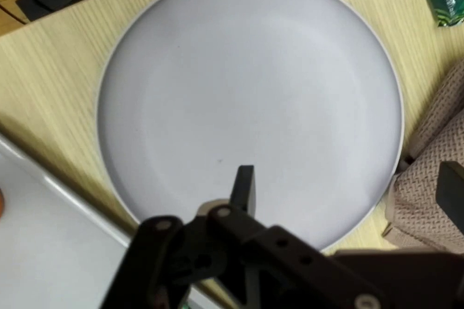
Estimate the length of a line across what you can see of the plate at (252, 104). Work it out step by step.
Real size ~ 26.1 cm
Opposite edges: (101, 81), (403, 128)
Size in pixels = sqrt((403 - 101)**2 + (128 - 81)**2) = 306 px
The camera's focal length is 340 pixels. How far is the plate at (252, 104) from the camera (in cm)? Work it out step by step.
Depth = focal length * real size / size in pixels = 340 * 26.1 / 306 = 29.0 cm
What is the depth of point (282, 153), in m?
0.313
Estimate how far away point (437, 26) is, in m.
0.298
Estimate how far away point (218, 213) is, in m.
0.111
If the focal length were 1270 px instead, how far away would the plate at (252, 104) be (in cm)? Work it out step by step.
Depth = focal length * real size / size in pixels = 1270 * 26.1 / 306 = 108.3 cm
